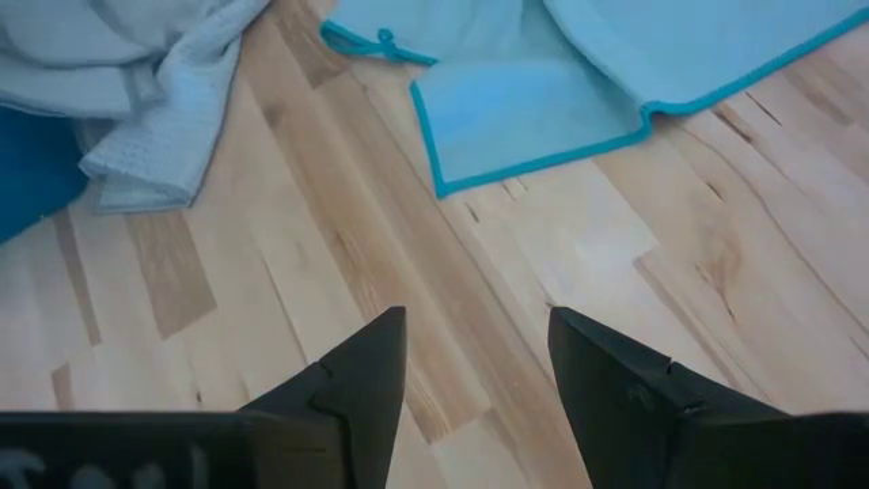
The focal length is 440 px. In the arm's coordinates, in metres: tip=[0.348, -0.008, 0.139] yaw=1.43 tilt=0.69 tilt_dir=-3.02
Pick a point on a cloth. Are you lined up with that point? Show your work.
Cloth: at (125, 61)
Where the gripper would land if lowered straight down: (508, 358)
Offset right in the image ≈ -0.296 m
Offset up in the image ≈ 0.233 m
Image right, in the arm's axes = (cos(yaw), sin(yaw)) = (cos(1.43), sin(1.43)) = (0.140, 0.990)
Image up, in the arm's axes = (-sin(yaw), cos(yaw)) = (-0.990, 0.140)
Move = offset right × image right + offset up × image up = -0.296 × (0.140, 0.990) + 0.233 × (-0.990, 0.140) = (-0.272, -0.260) m
New position = tip + move = (0.348, -0.008) + (-0.272, -0.260) = (0.076, -0.268) m
Distance to move = √((-0.272)² + (-0.260)²) = 0.376 m
Lined up (within 0.02 m)? 0.376 ≥ 0.02, so no
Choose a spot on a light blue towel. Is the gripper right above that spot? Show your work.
Light blue towel: at (550, 80)
Where the gripper would land if lowered straight down: (508, 358)
Offset right in the image ≈ 0.036 m
Offset up in the image ≈ 0.182 m
Image right, in the arm's axes = (cos(yaw), sin(yaw)) = (cos(1.43), sin(1.43)) = (0.140, 0.990)
Image up, in the arm's axes = (-sin(yaw), cos(yaw)) = (-0.990, 0.140)
Move = offset right × image right + offset up × image up = 0.036 × (0.140, 0.990) + 0.182 × (-0.990, 0.140) = (-0.175, 0.061) m
New position = tip + move = (0.348, -0.008) + (-0.175, 0.061) = (0.173, 0.053) m
Distance to move = √((-0.175)² + 0.061²) = 0.185 m
Lined up (within 0.02 m)? 0.185 ≥ 0.02, so no
